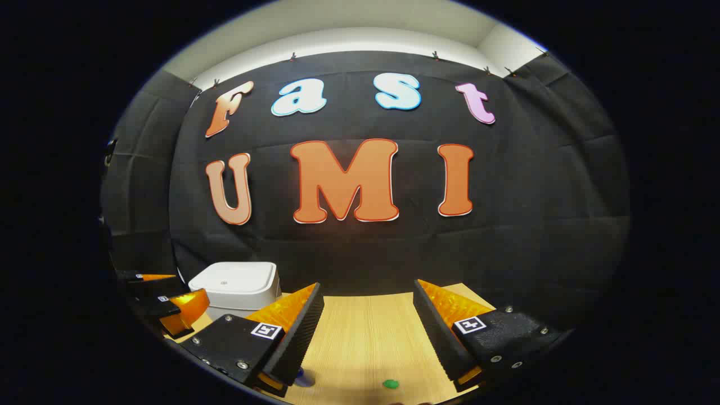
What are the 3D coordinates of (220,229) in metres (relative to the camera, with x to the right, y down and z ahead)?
(-0.580, 0.105, 0.578)

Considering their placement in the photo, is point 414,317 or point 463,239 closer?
point 414,317

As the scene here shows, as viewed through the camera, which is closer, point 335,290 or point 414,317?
point 414,317

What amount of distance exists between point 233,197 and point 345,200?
448 mm

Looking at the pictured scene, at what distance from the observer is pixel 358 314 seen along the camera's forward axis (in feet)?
1.675

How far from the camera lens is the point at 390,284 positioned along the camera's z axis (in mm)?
647

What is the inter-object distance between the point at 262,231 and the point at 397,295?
0.588m

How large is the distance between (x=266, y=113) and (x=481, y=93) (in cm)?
101.3

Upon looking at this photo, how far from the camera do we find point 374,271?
0.641m

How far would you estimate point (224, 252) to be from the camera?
60.5 cm

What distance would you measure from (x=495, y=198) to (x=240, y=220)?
1.062 meters

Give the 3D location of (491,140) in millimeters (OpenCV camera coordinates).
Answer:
(593, -340, 602)

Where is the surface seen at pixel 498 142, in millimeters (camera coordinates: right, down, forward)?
(635, -342, 601)

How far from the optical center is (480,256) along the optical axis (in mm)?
644

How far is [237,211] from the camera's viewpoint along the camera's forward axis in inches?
23.31

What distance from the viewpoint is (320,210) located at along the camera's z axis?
61.5cm

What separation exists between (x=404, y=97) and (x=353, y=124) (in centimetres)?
25.8

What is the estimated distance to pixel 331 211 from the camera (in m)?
0.621

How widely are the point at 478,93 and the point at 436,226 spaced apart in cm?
79.0

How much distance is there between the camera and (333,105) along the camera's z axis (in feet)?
1.911

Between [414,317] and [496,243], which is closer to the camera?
[414,317]
